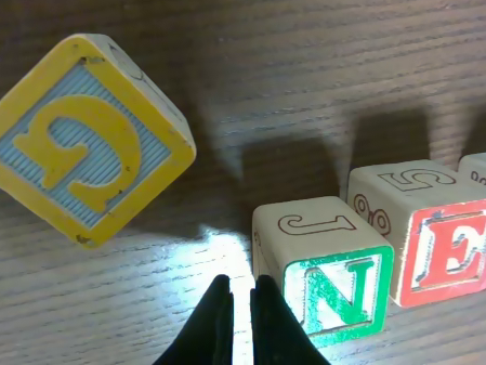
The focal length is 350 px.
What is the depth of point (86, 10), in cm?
8.1
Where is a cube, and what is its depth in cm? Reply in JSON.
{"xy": [81, 144], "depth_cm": 6.2}
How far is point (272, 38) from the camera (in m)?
0.093
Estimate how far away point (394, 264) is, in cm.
9.2
